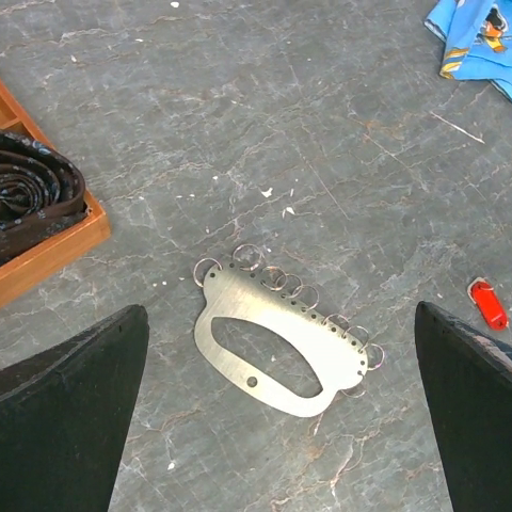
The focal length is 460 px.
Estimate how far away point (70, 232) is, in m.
0.301
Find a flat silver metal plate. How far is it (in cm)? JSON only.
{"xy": [280, 336], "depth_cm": 37.1}
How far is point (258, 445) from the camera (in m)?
0.344
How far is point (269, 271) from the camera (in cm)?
38.4
